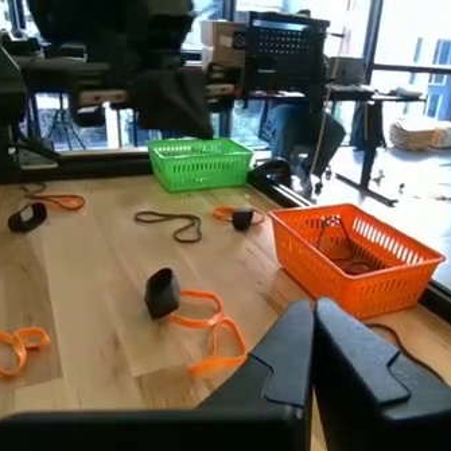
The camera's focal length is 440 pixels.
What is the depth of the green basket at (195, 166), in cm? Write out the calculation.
True size ≈ 14.9 cm
Edge pixels: (153, 166), (250, 164)
Apparent size = √((250 - 153)² + (166 - 164)²) = 97 px
Depth = focal length · true size / apparent size = 440 · 14.9 / 97 = 67.6 cm
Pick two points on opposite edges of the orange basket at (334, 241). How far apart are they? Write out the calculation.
True size ≈ 16.7 cm
Edge pixels: (269, 215), (418, 298)
Apparent size = √((418 - 269)² + (298 - 215)²) = 171 px
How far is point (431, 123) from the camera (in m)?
5.028
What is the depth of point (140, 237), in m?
0.514
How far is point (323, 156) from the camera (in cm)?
305.6
